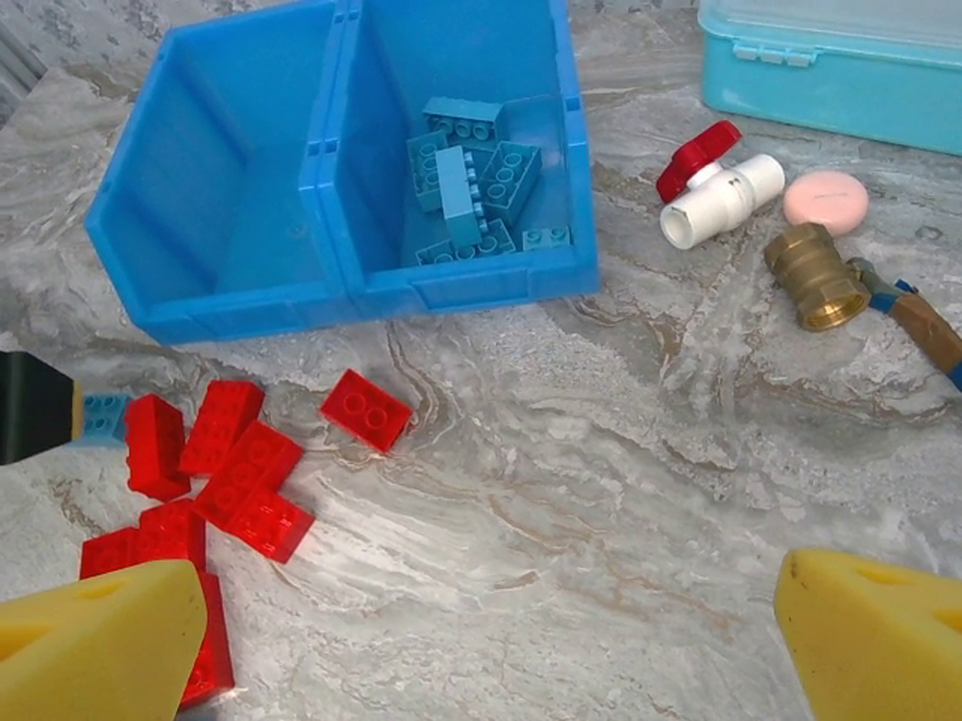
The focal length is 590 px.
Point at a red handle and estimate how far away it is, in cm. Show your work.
Pixel: (719, 138)
Edge pixels: (658, 190), (733, 123)
Size in the image = sqrt((733 - 658)^2 + (190 - 123)^2) = 101 px
Real size ≈ 6.5 cm
Depth = focal length * real size / size in the image = 590 * 6.5 / 101 = 38.0 cm
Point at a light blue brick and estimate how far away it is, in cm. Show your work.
Pixel: (513, 173)
Edge pixels: (485, 168), (531, 191)
Size in the image = sqrt((531 - 485)^2 + (191 - 168)^2) = 51 px
Real size ≈ 3.9 cm
Depth = focal length * real size / size in the image = 590 * 3.9 / 51 = 45.1 cm
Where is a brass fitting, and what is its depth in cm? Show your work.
Pixel: (803, 259)
Edge pixels: (784, 233), (843, 322)
Size in the image = sqrt((843 - 784)^2 + (322 - 233)^2) = 107 px
Real size ≈ 6.1 cm
Depth = focal length * real size / size in the image = 590 * 6.1 / 107 = 33.6 cm
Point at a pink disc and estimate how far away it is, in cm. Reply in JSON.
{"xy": [830, 199], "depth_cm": 36.9}
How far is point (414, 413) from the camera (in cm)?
37.5
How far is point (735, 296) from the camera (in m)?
0.372
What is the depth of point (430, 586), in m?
0.321
